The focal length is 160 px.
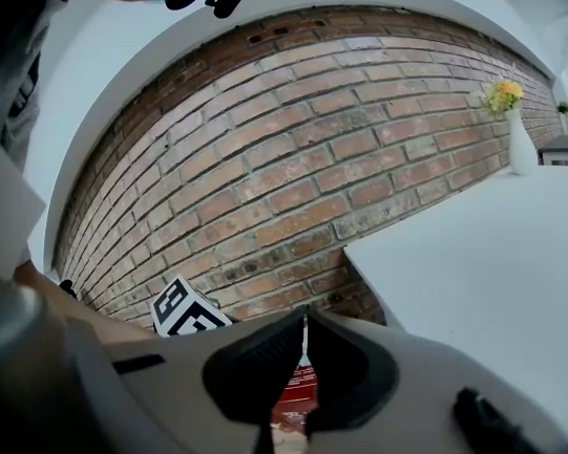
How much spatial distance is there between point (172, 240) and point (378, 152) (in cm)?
59.6

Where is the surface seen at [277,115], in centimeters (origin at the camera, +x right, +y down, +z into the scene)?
(-2.0, -26.1, 33.4)

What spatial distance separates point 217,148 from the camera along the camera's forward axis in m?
0.36

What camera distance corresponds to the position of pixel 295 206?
365 mm

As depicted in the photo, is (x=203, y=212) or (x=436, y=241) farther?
(x=203, y=212)

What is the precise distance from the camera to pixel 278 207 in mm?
370

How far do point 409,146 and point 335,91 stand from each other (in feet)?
0.76

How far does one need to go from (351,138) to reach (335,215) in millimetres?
187

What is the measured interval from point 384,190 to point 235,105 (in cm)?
42.3

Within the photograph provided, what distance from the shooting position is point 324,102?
31.5cm

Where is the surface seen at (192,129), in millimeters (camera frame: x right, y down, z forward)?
(-245, -255, 361)

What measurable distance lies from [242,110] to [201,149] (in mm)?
139

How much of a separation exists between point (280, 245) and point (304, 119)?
30.8cm

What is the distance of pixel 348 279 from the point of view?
0.38 meters

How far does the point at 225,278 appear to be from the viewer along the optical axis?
42.1cm

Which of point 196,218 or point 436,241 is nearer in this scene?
point 436,241

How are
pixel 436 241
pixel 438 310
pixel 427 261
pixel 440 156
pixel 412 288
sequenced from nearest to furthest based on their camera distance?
pixel 438 310 → pixel 412 288 → pixel 427 261 → pixel 436 241 → pixel 440 156

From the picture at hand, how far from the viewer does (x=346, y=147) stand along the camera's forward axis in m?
0.33

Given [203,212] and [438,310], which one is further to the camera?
[203,212]

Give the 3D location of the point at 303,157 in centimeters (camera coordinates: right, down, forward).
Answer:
(4.3, -15.8, 34.5)

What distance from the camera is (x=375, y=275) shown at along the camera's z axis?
20.9 centimetres

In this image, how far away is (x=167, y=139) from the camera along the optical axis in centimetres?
37.4

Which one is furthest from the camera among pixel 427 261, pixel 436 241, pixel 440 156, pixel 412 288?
pixel 440 156
